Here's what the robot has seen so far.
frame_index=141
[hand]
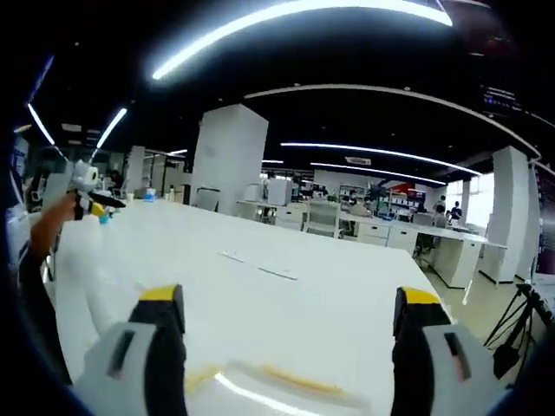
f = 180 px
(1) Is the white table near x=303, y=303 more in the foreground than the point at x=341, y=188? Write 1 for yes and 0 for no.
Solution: 1
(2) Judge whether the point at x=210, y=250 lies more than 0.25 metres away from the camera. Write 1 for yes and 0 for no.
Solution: 1
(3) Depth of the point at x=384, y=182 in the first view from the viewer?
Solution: 5.319 metres
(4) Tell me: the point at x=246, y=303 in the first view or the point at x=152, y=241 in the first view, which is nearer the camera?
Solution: the point at x=246, y=303 in the first view
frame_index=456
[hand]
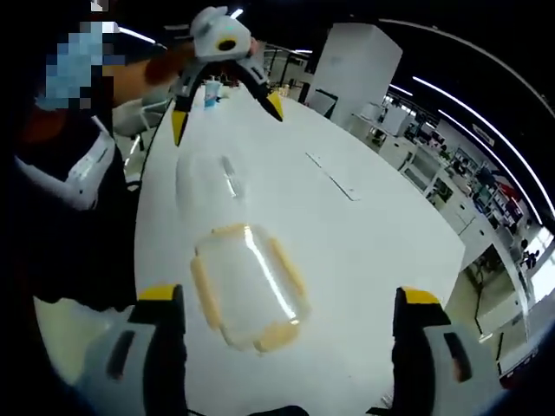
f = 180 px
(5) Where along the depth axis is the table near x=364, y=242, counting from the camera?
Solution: 0.420 metres
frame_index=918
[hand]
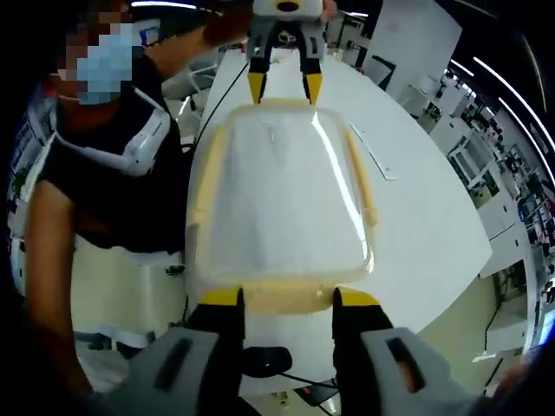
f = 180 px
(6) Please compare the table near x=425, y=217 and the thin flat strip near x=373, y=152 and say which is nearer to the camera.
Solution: the table
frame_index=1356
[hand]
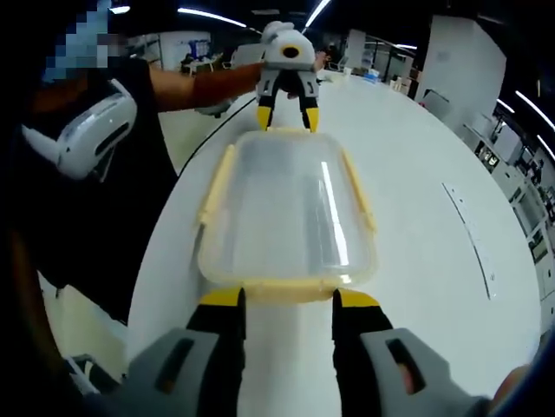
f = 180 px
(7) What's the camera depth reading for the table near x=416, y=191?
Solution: 0.293 metres
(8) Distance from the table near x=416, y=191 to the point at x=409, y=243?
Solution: 0.135 metres
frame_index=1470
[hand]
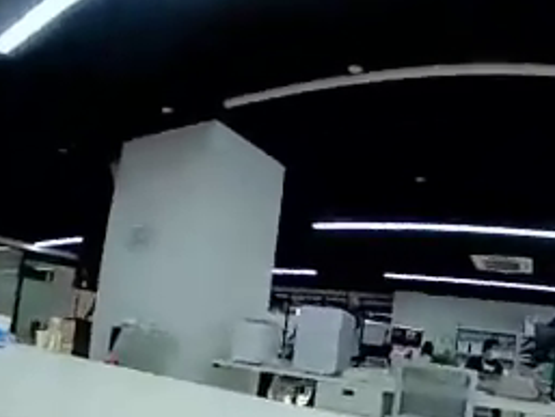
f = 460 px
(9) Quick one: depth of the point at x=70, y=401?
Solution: 0.723 metres
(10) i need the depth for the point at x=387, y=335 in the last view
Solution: 6.030 metres
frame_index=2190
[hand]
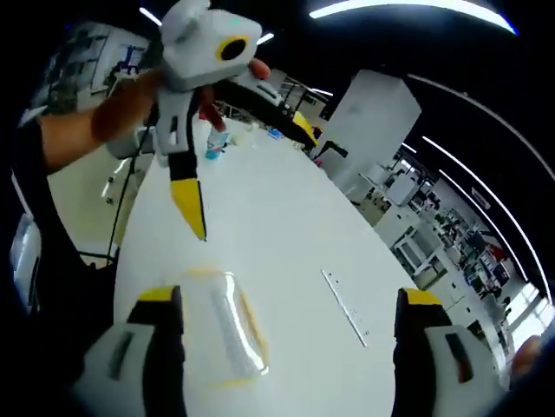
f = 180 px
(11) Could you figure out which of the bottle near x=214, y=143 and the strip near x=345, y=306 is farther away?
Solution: the bottle
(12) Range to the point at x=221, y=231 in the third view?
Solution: 0.148 metres
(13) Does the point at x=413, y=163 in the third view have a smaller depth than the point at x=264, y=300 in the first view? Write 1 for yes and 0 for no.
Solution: 0
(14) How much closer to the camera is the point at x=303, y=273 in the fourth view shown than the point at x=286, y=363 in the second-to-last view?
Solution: 2.572 metres
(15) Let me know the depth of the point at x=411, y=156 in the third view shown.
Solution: 0.613 metres
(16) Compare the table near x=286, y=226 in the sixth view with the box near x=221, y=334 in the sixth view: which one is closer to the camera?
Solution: the box
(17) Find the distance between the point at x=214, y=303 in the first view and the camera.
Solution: 0.316 metres
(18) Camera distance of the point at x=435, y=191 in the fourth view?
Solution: 0.299 metres
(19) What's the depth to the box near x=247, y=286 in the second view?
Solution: 0.275 metres
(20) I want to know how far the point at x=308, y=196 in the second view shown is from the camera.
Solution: 0.490 metres
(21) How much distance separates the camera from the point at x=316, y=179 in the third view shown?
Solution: 0.173 metres
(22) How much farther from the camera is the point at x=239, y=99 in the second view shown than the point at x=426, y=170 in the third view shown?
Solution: 0.581 metres
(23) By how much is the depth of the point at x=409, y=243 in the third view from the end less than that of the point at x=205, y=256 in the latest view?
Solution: 0.185 metres
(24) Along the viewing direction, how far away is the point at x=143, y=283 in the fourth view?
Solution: 0.167 metres
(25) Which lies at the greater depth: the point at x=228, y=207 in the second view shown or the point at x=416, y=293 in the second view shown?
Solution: the point at x=228, y=207 in the second view shown
